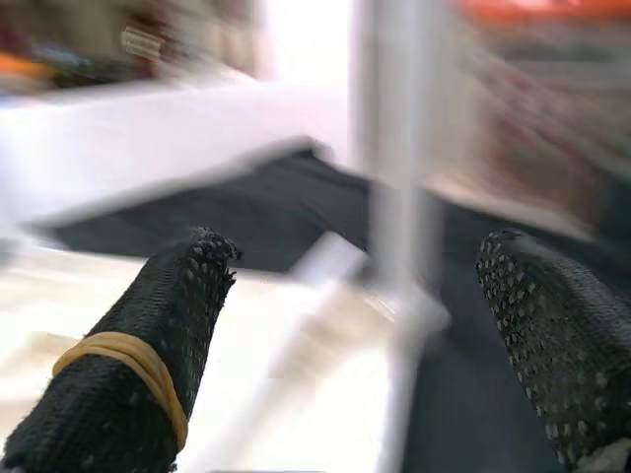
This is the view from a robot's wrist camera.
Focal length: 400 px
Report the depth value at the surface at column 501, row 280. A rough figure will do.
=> Somewhere near 9 cm.
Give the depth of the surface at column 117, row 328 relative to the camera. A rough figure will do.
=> Somewhere near 6 cm.
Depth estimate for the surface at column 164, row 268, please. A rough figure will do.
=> Approximately 7 cm.
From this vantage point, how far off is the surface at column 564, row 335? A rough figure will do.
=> That's 7 cm.
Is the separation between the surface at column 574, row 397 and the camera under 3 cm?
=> no
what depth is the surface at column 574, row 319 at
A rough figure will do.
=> Approximately 7 cm.
